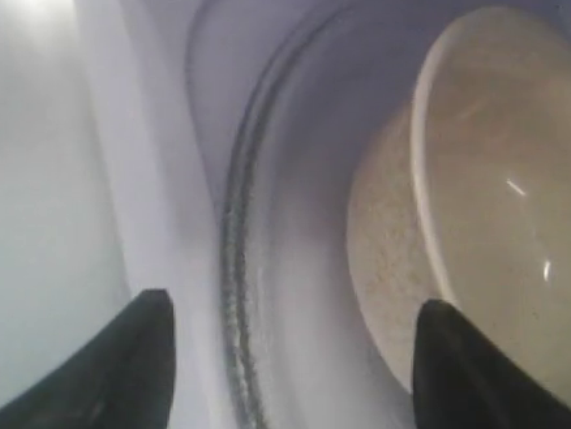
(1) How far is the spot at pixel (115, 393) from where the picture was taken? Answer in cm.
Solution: 8.5 centimetres
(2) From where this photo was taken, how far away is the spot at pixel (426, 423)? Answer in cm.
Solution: 11.2 centimetres
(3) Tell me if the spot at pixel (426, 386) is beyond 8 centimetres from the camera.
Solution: Yes
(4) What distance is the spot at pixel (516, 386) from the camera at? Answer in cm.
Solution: 8.9 centimetres
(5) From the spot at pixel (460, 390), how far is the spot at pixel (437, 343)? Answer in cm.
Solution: 1.2 centimetres
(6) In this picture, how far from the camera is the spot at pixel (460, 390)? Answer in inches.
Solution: 3.7 inches
